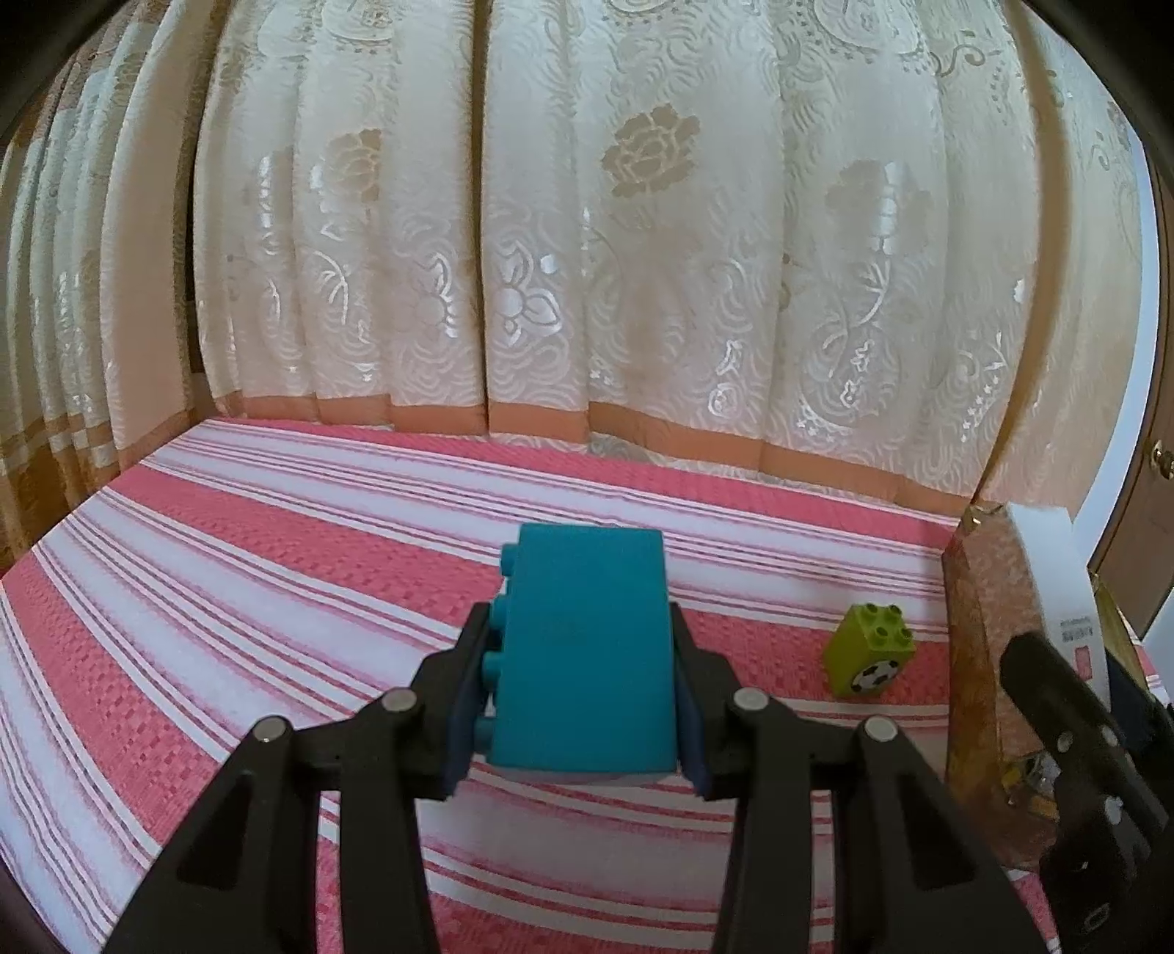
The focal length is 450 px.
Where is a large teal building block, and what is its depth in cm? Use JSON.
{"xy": [580, 677], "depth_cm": 9.0}
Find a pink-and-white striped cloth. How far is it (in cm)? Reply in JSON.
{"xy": [254, 571], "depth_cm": 22.2}
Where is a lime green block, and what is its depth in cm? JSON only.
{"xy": [870, 647], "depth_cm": 16.4}
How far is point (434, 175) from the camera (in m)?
0.264
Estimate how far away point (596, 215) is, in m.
0.317
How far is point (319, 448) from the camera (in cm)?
36.6
